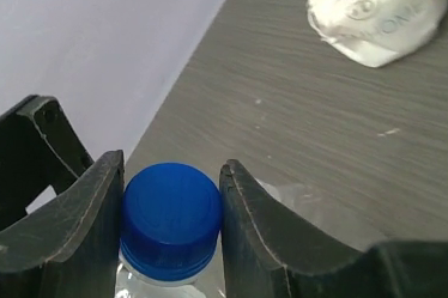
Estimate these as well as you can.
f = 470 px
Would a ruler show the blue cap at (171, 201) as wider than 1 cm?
Yes.

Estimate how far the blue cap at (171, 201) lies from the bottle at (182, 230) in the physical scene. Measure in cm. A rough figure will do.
1 cm.

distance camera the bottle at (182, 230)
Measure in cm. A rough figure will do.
12 cm.

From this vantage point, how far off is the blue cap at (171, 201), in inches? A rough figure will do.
5 in.

